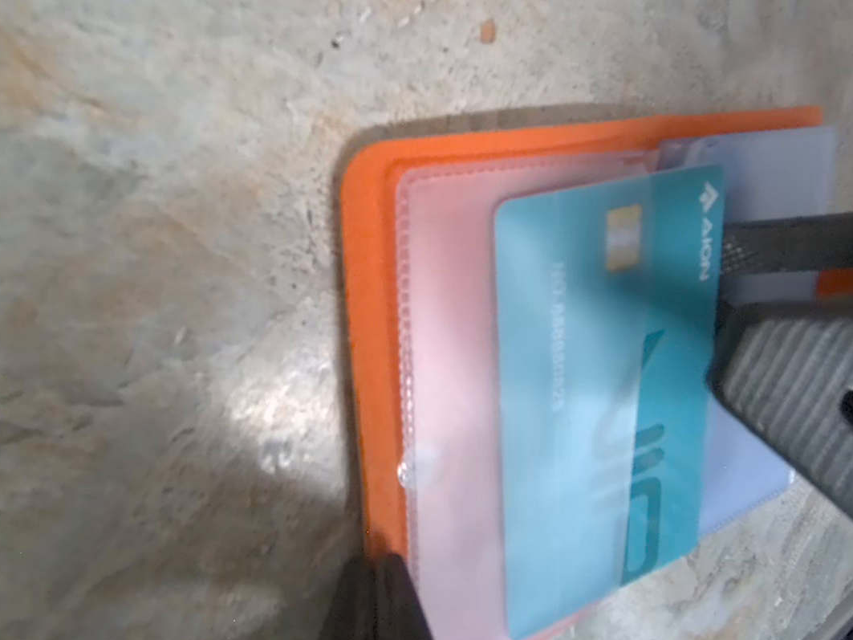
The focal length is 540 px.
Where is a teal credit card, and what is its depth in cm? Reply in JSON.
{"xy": [586, 387], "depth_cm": 10.4}
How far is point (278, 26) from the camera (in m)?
0.072
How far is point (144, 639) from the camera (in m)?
0.078
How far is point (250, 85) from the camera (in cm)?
7.2
